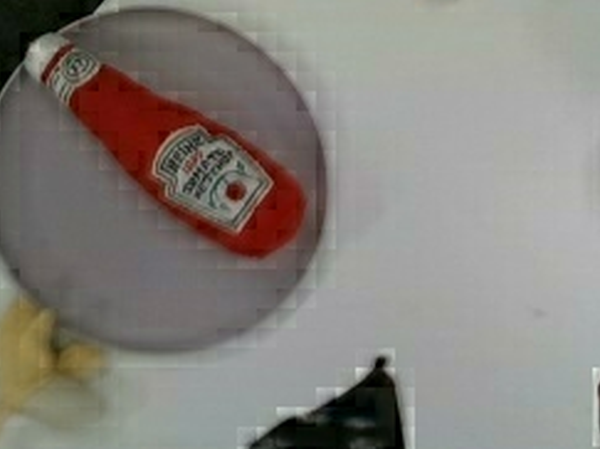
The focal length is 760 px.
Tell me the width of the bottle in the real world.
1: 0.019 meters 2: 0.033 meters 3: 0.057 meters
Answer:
3: 0.057 meters
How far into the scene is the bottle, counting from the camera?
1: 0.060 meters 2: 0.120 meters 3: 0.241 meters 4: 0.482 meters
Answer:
4: 0.482 meters
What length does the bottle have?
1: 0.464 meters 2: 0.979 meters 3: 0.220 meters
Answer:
3: 0.220 meters
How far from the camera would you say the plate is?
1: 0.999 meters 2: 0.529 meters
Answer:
2: 0.529 meters
